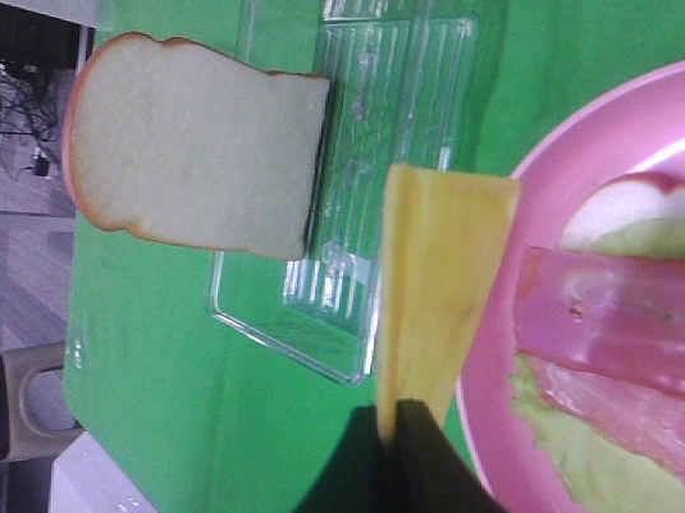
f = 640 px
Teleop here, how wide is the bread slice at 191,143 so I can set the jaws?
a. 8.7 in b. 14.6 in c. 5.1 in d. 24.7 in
c

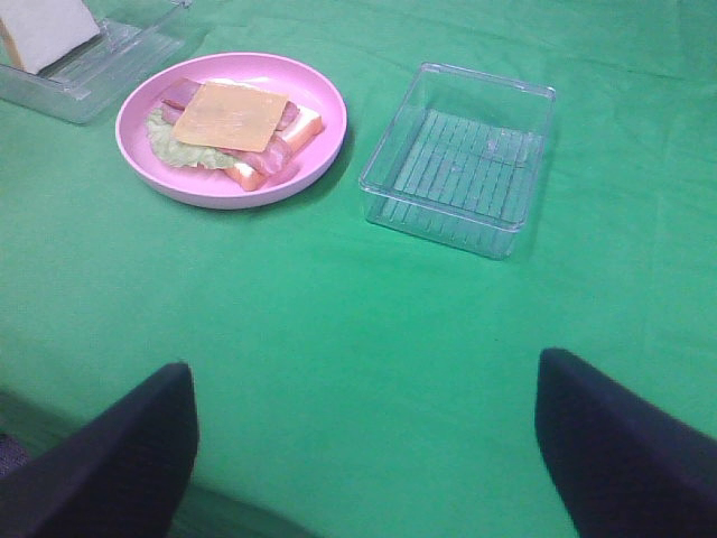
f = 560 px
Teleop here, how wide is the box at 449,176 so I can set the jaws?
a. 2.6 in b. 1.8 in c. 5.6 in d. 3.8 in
c

